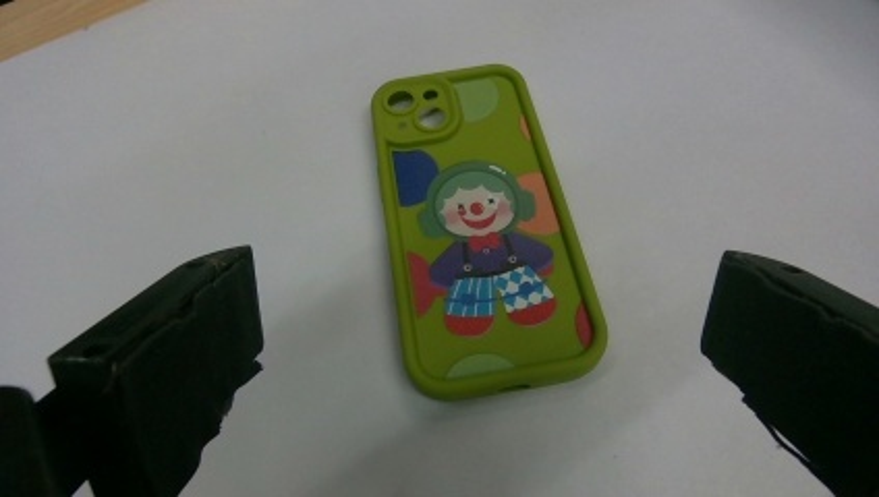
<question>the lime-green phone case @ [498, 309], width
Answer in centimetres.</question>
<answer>7.3 cm</answer>
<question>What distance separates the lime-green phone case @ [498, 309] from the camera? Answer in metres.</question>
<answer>0.170 m</answer>
